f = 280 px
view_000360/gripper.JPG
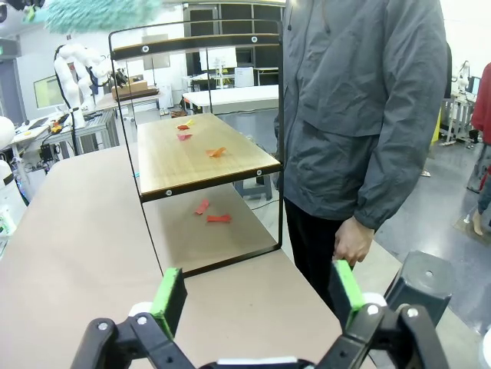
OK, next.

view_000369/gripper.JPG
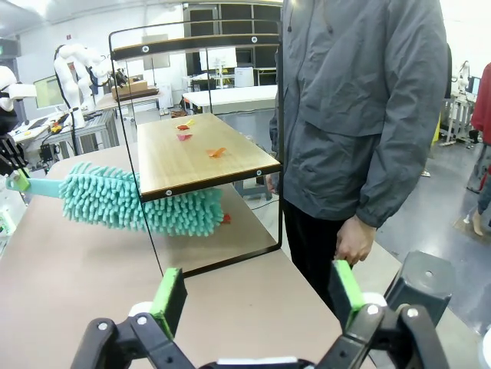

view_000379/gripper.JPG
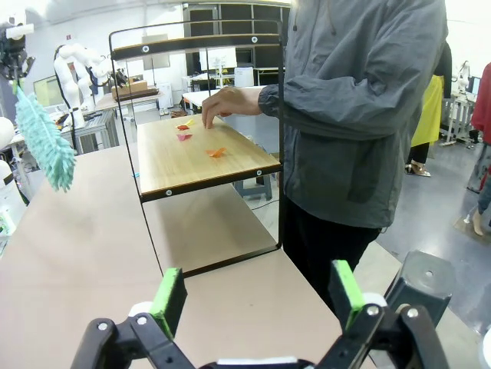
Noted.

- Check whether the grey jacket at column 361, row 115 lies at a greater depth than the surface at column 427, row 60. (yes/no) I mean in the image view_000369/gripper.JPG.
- yes
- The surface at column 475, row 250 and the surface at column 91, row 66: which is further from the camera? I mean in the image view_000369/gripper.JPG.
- The surface at column 91, row 66.
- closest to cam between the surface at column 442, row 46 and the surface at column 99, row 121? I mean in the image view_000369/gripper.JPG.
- The surface at column 442, row 46, I think.
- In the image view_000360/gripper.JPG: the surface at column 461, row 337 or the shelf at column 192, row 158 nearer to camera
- That would be the shelf at column 192, row 158.
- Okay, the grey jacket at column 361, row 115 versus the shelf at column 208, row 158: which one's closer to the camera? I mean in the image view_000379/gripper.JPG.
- The closer one is the grey jacket.
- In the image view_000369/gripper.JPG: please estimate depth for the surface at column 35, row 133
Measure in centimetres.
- It's 186.2 cm away.
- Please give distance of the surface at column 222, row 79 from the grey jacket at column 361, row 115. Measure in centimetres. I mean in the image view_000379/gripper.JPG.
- That's roughly 559.5 cm.
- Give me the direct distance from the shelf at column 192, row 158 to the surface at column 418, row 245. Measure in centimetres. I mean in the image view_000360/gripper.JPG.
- Best guess: 166.6 cm.
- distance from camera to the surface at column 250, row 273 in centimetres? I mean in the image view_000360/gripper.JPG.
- Roughly 43.2 cm.
